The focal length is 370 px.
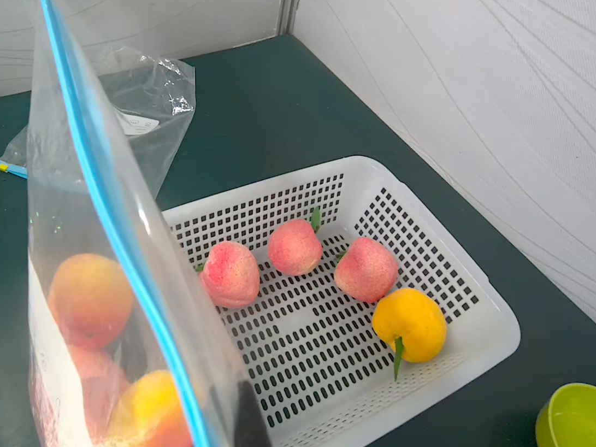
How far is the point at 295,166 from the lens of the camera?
25.67 inches

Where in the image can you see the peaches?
(89, 298)

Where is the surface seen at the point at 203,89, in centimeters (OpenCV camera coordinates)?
(-19.6, -26.1, 72.7)

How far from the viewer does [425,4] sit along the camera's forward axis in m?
0.660

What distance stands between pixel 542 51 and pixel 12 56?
852 millimetres

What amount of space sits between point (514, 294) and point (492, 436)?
204mm

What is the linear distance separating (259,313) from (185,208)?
0.518ft

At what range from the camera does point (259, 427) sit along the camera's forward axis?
0.083m

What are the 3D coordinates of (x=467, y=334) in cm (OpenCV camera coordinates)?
(17.7, 10.9, 45.2)

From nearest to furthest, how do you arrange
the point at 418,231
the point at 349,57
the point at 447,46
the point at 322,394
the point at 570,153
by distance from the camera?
the point at 322,394 < the point at 418,231 < the point at 570,153 < the point at 447,46 < the point at 349,57

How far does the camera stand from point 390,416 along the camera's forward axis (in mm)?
329

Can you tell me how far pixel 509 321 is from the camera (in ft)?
1.434

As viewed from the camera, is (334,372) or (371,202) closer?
(334,372)

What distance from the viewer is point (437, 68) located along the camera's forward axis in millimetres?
682

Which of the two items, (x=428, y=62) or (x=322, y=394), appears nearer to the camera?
(x=322, y=394)

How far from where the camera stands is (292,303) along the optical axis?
0.492m

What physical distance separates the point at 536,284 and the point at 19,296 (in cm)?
71.5

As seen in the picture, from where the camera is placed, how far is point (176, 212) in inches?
15.97
